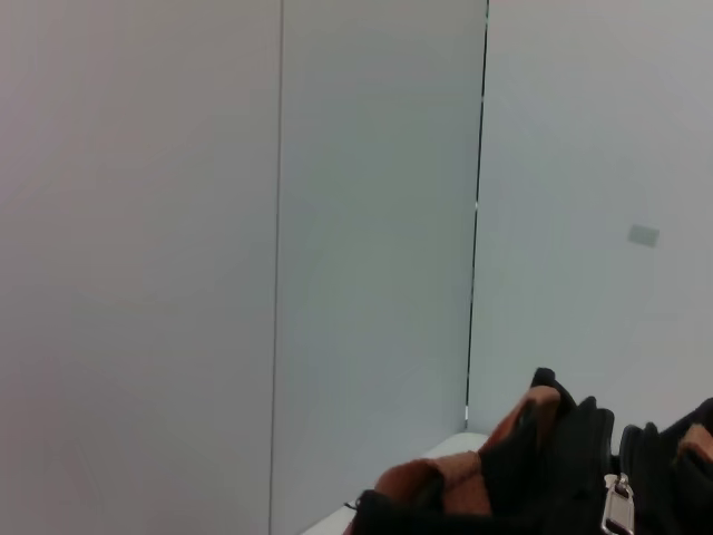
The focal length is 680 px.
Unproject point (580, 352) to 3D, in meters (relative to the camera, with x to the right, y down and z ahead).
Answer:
(0.276, 0.098, 0.812)

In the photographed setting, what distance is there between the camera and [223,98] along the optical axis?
469 millimetres

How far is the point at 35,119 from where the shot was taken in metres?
0.356

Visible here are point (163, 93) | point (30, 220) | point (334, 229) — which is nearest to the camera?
point (30, 220)

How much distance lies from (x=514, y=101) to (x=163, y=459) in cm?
59.3

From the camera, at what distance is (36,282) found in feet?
1.198

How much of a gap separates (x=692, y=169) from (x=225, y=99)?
523mm

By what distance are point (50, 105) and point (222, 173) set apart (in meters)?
0.134

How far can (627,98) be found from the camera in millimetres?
761

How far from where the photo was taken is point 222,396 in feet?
1.636

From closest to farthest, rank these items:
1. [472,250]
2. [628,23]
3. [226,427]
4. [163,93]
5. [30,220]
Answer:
1. [30,220]
2. [163,93]
3. [226,427]
4. [628,23]
5. [472,250]

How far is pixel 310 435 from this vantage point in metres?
0.601

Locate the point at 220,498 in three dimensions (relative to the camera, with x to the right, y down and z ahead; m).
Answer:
(-0.096, 0.170, 0.509)

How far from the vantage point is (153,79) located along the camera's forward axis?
0.417m

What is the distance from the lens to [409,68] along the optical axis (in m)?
0.686

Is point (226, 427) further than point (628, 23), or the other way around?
point (628, 23)

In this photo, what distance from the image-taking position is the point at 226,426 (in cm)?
50.7

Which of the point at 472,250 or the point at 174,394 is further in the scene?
the point at 472,250

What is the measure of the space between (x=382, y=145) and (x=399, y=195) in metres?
0.061

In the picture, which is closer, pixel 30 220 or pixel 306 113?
pixel 30 220

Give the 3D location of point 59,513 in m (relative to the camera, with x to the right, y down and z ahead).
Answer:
(-0.166, 0.139, 0.393)

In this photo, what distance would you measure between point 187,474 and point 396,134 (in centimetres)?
37.8

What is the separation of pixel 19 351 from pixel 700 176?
26.60 inches
